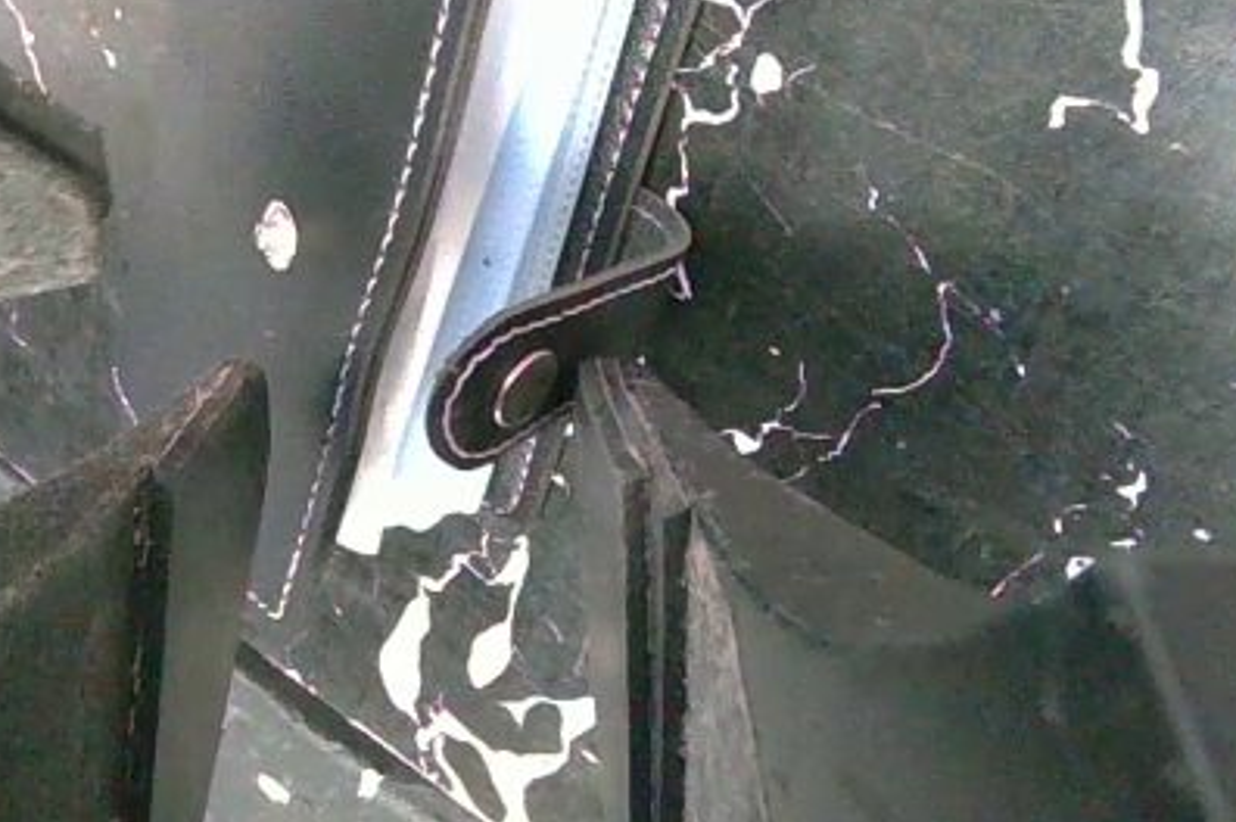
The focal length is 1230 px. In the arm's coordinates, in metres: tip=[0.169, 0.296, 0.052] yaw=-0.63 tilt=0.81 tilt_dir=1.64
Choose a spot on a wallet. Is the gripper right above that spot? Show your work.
Wallet: pixel (424, 4)
Spot straight below the gripper: (418, 380)
Gap right in the picture ≈ 0.005 m
Gap up in the picture ≈ 0.046 m
Picture right, in the arm's axes = (cos(yaw), sin(yaw)) = (cos(-0.63), sin(-0.63)) = (0.808, -0.589)
Picture up, in the arm's axes = (-sin(yaw), cos(yaw)) = (0.589, 0.808)
Move = gap right · picture right + gap up · picture up = 0.005 · (0.808, -0.589) + 0.046 · (0.589, 0.808) = (0.031, 0.034) m
Target = tip + move = (0.169, 0.296) + (0.031, 0.034) = (0.200, 0.330) m
Length of the move = √(0.031² + 0.034²) = 0.046 m
Lined up (within 0.02 m)? 0.046 ≥ 0.02, so no
